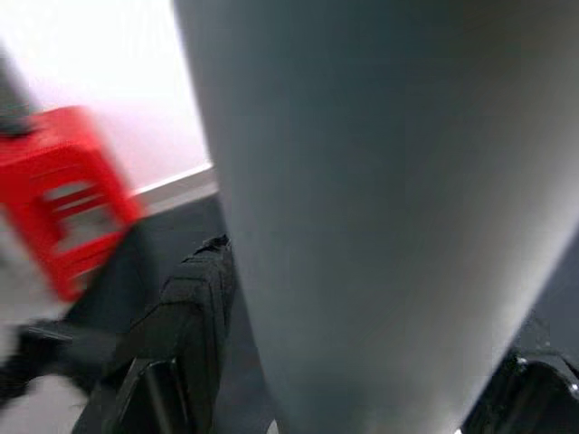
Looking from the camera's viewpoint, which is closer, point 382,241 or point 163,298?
point 382,241

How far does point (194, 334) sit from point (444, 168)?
0.167 feet

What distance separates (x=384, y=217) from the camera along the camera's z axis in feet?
0.136

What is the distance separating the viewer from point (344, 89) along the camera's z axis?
1.38 inches

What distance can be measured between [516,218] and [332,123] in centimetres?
2.6

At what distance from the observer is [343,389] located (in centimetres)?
5.9

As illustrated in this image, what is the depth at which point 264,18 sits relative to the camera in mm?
35

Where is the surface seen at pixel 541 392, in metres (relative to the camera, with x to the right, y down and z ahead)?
(0.042, 0.030, 0.059)

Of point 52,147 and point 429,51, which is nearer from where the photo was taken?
point 429,51

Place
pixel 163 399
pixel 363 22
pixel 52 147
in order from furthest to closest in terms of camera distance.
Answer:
1. pixel 52 147
2. pixel 163 399
3. pixel 363 22

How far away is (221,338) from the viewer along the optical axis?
0.079 meters

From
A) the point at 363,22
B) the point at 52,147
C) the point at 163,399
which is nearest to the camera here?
the point at 363,22

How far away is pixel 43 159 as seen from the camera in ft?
2.606

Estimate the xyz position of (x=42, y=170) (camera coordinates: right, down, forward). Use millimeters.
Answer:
(-533, -92, 803)

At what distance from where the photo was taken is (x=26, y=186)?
802 millimetres

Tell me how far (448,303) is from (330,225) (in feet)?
0.069

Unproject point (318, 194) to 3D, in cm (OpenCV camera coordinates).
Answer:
(0.4, -0.2, 4.2)

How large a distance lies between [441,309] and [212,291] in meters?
0.045

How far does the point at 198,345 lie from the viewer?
0.221 ft

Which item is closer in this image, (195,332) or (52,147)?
(195,332)

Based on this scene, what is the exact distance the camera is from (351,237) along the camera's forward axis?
0.044 m

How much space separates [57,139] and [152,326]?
3.021 ft

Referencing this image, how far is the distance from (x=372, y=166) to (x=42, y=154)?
0.930 m
